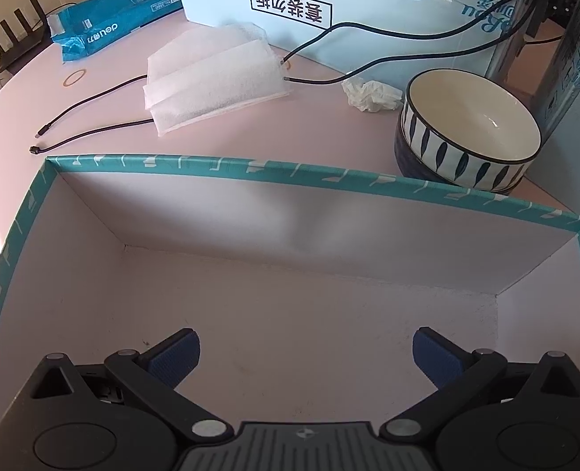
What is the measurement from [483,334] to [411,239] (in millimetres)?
110

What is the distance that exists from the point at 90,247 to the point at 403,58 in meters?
0.294

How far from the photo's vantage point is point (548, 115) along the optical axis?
21.9 centimetres

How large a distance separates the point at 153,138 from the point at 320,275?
9.00 inches

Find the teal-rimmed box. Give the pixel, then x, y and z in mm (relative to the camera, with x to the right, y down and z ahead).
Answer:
[306,175], at (7, -25, 138)

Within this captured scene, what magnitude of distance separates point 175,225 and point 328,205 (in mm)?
103

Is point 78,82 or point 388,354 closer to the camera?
point 388,354

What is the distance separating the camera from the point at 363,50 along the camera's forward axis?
11.72 inches

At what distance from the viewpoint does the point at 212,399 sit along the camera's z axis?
19.9 centimetres

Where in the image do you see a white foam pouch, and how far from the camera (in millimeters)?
(214, 77), 316 millimeters

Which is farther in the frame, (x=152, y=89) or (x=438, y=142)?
(x=152, y=89)

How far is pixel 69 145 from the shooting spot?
333mm

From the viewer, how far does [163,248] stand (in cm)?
24.3

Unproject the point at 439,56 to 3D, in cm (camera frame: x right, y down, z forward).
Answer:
(12.2, -15.2, 22.8)

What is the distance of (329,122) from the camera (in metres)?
0.306

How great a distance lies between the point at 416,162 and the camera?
0.738 ft

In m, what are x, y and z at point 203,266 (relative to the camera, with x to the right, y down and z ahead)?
(-0.065, 0.023, 0.242)

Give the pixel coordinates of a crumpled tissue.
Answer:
[368, 92]

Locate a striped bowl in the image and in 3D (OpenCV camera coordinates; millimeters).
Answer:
(470, 126), at (151, -95, 240)

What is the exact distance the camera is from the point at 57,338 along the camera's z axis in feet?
0.576

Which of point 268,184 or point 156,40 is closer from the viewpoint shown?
point 268,184
